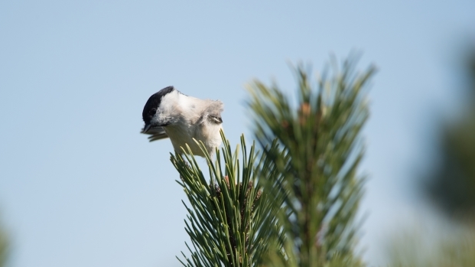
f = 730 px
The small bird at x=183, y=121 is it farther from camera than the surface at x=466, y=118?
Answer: Nope
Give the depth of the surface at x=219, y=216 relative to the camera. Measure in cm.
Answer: 24.9cm
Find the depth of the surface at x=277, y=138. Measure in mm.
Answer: 213mm
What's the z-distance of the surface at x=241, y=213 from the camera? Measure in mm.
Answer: 251mm
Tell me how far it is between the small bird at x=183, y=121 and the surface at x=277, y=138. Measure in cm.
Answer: 22.3cm
